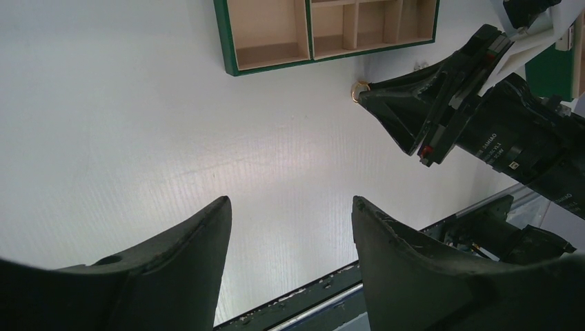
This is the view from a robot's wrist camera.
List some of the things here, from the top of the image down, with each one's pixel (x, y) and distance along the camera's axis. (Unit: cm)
- green wooden compartment box: [256, 36]; 23.6 cm
- green wooden compartment box: [559, 69]; 40.4 cm

